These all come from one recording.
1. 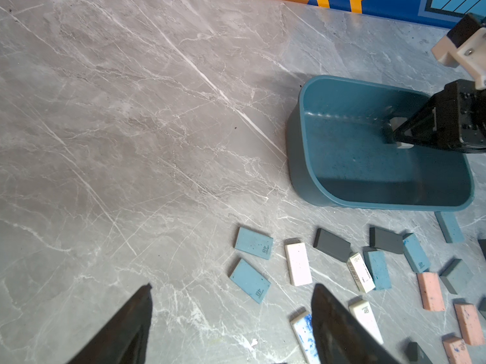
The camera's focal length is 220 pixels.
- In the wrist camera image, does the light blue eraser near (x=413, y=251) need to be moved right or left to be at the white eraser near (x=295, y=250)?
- left
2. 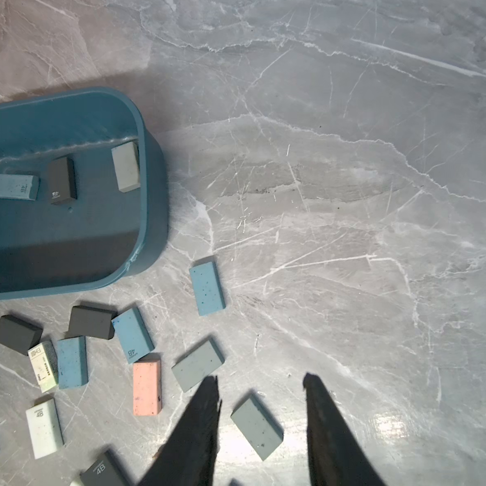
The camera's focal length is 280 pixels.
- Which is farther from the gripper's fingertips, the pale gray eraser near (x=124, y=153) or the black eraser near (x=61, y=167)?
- the black eraser
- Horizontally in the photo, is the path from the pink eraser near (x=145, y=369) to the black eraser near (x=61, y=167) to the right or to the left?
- left
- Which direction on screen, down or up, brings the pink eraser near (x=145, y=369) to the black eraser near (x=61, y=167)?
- up
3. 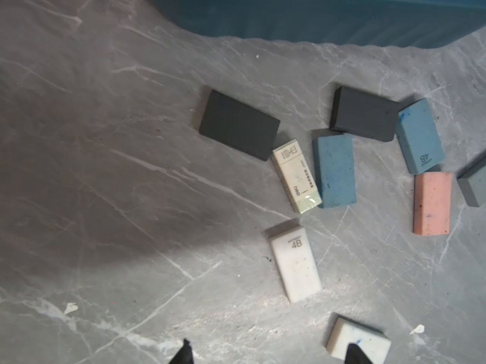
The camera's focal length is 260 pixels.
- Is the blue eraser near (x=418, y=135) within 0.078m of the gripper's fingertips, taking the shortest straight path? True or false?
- false
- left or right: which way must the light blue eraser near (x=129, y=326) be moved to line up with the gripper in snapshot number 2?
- right
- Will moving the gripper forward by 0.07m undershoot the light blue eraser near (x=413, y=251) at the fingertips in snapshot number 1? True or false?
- true
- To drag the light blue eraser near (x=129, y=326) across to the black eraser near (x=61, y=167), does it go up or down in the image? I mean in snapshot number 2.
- up
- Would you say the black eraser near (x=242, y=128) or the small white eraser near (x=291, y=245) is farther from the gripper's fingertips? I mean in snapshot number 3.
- the black eraser
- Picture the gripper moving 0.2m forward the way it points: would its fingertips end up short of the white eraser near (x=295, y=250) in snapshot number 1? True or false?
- false
